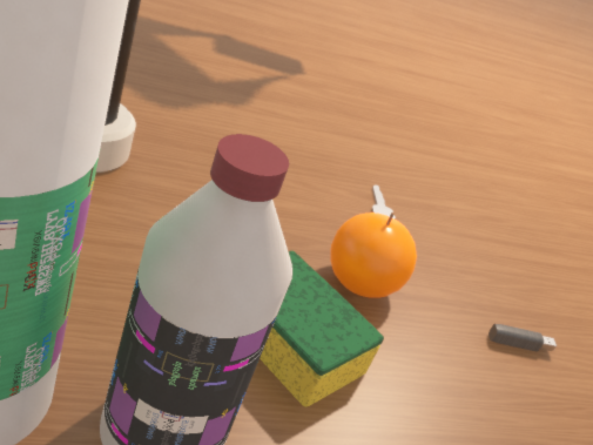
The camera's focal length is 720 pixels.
### Estimate how far the bottle at (x=199, y=318) lies from the plug at (x=520, y=338) in the physical scene.
It's about 0.316 metres.

### what is distance of the bottle at (x=199, y=318) to the camera
Roughly 0.302 metres from the viewpoint.

### Of the sponge at (x=317, y=338) and the plug at (x=520, y=338), is the latter farther from the camera?
yes

### I need to know which is nearer the camera, pixel (x=53, y=141) or pixel (x=349, y=287).
Going with pixel (x=53, y=141).

### I need the depth offset of pixel (x=411, y=115) relative to pixel (x=397, y=243), please.
Just about 0.326 metres.

### Report the depth value at pixel (x=152, y=301).
Roughly 0.310 metres from the viewpoint.

### what depth is pixel (x=451, y=354) at
0.514 metres, roughly.

### Camera distance of pixel (x=491, y=8)?
The camera is 1.358 metres from pixel (x=491, y=8).

